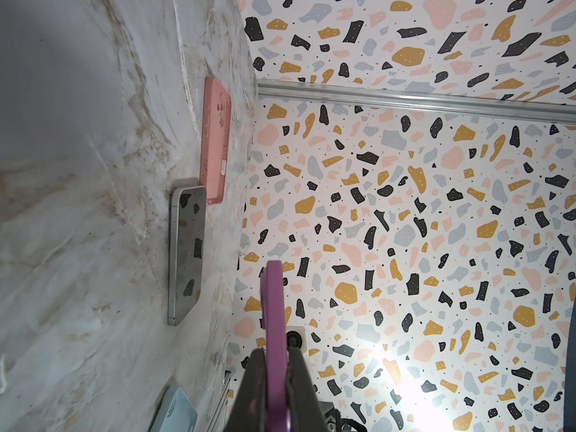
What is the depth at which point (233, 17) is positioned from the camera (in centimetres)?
37.5

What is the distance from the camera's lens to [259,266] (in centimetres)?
65.8

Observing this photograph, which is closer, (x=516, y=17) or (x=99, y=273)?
(x=99, y=273)

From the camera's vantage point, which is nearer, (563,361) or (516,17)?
(516,17)

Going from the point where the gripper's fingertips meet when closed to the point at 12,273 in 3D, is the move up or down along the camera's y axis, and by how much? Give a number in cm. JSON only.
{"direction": "up", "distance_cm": 3.1}

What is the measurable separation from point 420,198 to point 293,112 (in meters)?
0.410

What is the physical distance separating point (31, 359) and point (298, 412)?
14.7 centimetres

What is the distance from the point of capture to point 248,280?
0.655 m

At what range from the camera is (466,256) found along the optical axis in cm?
68.6

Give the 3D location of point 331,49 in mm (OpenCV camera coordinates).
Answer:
(90, -326, 531)

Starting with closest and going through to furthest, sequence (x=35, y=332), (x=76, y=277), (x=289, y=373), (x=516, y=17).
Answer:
(x=289, y=373) → (x=35, y=332) → (x=76, y=277) → (x=516, y=17)

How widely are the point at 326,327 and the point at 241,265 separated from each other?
28.3 cm

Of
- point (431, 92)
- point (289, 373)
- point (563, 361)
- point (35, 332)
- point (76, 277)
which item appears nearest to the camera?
point (289, 373)

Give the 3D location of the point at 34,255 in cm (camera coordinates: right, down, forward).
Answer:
(-12.6, 1.8, 11.5)

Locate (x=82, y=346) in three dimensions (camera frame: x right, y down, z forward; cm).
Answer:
(-13.2, 7.8, 14.8)

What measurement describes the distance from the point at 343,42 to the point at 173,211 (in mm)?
480

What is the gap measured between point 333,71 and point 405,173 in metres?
0.312

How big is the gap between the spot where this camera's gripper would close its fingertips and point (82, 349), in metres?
0.142

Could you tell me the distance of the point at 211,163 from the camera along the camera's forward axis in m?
0.327

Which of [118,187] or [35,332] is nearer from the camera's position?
[35,332]

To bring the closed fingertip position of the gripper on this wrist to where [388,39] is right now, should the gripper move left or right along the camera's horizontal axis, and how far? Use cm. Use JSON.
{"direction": "right", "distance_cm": 19.8}

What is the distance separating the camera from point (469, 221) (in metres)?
0.685

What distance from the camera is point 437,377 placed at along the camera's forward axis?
0.676 m

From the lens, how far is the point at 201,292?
354mm

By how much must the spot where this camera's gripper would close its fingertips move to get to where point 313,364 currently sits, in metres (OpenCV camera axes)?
(0.072, 0.330, 0.568)

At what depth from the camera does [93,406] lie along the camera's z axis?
0.161 meters

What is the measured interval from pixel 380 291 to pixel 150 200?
63.3 cm
